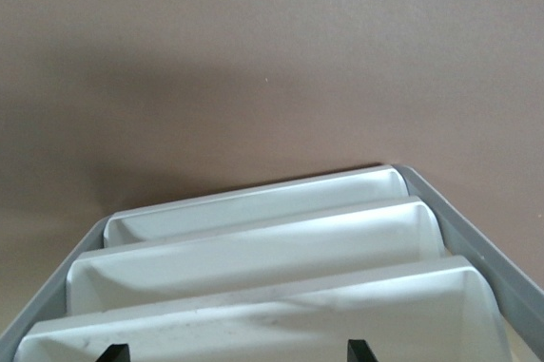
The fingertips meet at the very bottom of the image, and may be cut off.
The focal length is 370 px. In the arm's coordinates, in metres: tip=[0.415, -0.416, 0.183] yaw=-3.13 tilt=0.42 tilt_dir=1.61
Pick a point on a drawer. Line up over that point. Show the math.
Drawer: at (262, 335)
Going straight down, the gripper lands at: (243, 297)
Gap right in the picture ≈ 0.009 m
Gap up in the picture ≈ -0.023 m
Picture right, in the arm's axes = (cos(yaw), sin(yaw)) = (cos(-3.13), sin(-3.13)) = (-1.000, -0.012)
Picture up, in the arm's axes = (-sin(yaw), cos(yaw)) = (0.012, -1.000)
Move = gap right * picture right + gap up * picture up = 0.009 * (-1.000, -0.012) + (-0.023) * (0.012, -1.000) = (-0.009, 0.023) m
Target = tip + move = (0.415, -0.416) + (-0.009, 0.023) = (0.406, -0.393) m
Length of the move = sqrt((-0.009)^2 + 0.023^2) = 0.025 m
Lined up already (within 0.02 m)? 0.025 >= 0.02, so no
